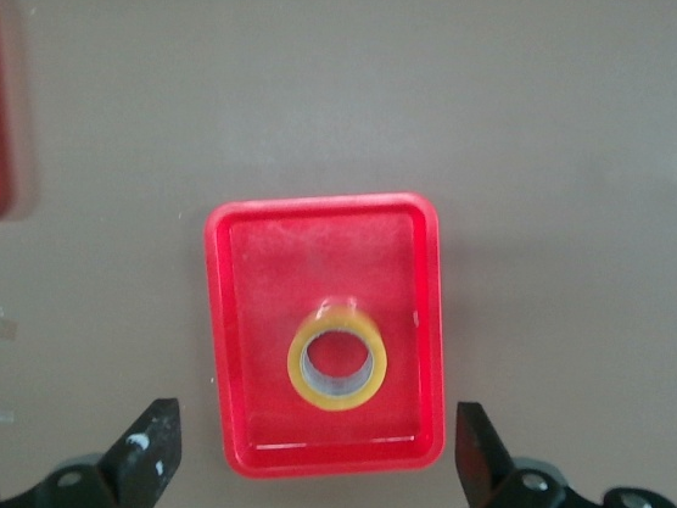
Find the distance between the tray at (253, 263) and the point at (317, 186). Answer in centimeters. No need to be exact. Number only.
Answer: 12
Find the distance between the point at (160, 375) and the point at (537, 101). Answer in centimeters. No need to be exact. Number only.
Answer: 56
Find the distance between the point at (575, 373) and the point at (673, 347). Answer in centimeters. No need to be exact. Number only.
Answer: 13
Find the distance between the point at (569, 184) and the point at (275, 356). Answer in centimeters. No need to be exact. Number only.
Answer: 41
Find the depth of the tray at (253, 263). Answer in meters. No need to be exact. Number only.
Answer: 0.57
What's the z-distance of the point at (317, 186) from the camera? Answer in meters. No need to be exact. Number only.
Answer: 0.56
